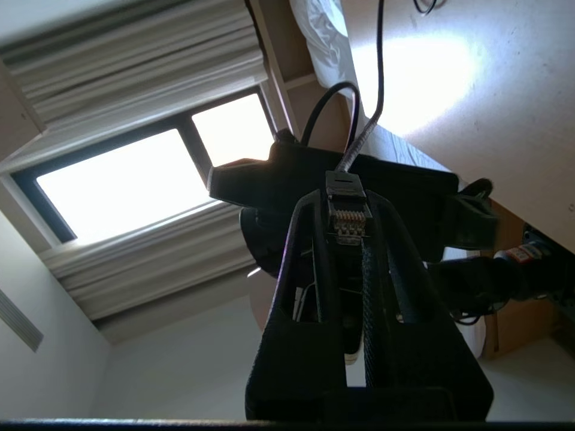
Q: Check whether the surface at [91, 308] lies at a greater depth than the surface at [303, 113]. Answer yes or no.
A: Yes
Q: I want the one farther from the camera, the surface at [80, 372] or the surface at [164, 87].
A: The surface at [80, 372]
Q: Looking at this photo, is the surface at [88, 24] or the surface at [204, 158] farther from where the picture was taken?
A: The surface at [204, 158]
